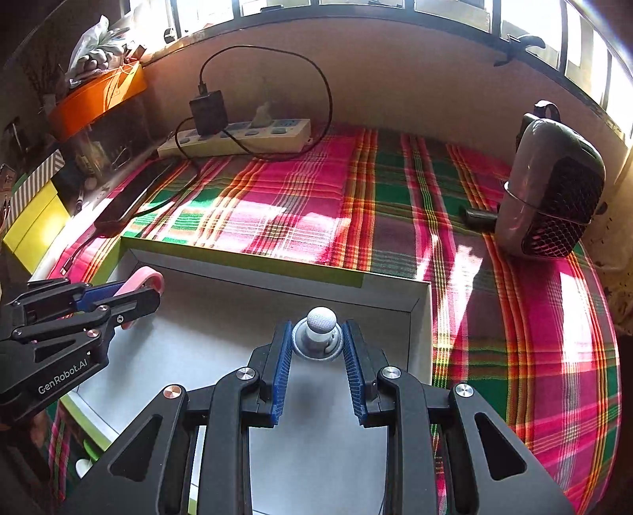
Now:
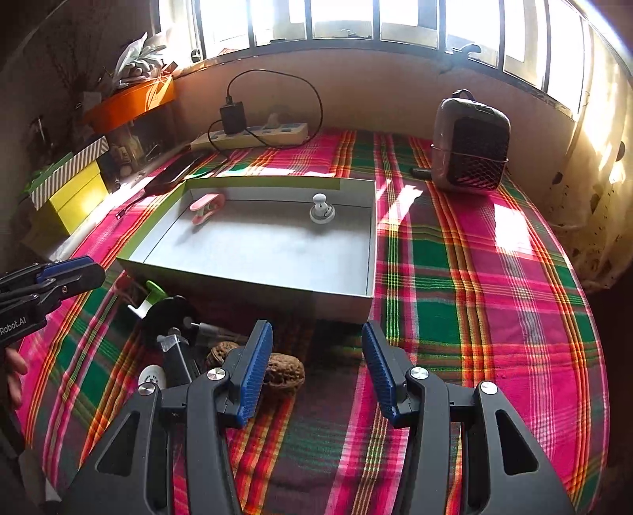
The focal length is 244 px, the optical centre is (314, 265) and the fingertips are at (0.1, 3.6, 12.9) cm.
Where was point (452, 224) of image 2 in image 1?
[520, 333]
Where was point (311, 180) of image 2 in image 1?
[306, 266]
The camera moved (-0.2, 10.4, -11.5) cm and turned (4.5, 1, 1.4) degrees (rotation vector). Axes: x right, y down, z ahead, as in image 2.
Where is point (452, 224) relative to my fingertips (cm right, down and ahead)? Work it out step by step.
Match in image 1: (520, 333)
Lens distortion: too large to triangulate
Depth by eye ≈ 24.4 cm
Right of the camera ≈ 15.7 cm
Down from the camera ≈ -4.8 cm
Offset = (right, down, depth) − fingertips = (15.7, -4.8, 24.4) − (0.1, 3.6, 12.9) = (15.6, -8.4, 11.5) cm
Would closing now pinch that exact spot? no
